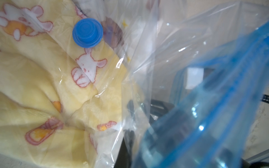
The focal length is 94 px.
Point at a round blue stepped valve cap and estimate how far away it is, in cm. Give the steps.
Location: (87, 33)
Edge pixels: (72, 33), (103, 33)
Size in pixels = 103 - 72 = 31 px
Real size ≈ 4.8 cm
Distance from the camera = focal length · real size / size in pixels = 94 · 4.8 / 31 = 14.6 cm
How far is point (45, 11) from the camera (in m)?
0.157
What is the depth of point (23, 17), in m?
0.155
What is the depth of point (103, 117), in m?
0.184
